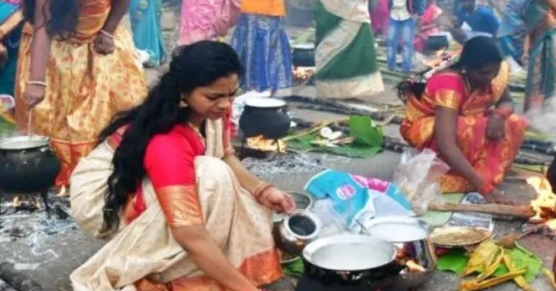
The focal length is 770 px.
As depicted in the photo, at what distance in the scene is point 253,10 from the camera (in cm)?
852

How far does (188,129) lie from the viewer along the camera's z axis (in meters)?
3.43

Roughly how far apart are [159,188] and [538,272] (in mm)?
1995

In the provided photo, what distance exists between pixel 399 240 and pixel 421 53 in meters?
9.37

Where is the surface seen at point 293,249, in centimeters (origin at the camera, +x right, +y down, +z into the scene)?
(8, 51, 381)

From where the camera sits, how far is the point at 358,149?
254 inches

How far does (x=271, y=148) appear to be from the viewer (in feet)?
21.0

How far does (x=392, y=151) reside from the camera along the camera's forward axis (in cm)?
644

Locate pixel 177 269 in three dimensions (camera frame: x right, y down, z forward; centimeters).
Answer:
(-45, 56, 350)

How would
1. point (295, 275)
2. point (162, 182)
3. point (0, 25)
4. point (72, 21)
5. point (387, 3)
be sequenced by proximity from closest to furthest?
point (162, 182)
point (295, 275)
point (72, 21)
point (0, 25)
point (387, 3)

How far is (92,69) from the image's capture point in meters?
5.26

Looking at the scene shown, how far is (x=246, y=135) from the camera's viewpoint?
20.2 ft

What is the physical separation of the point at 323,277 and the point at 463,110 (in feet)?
8.78

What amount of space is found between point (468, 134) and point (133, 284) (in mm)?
2579

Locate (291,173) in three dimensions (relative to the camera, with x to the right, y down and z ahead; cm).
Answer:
(10, 21, 589)

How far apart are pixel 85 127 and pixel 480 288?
2.87 m

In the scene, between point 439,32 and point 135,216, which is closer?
point 135,216

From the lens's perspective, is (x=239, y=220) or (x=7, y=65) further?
(x=7, y=65)

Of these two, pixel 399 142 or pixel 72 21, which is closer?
pixel 72 21

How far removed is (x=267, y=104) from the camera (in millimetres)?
6039

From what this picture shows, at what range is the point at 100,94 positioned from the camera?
17.3ft

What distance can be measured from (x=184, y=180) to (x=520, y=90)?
7098 mm

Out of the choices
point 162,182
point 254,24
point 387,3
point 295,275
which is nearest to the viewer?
point 162,182
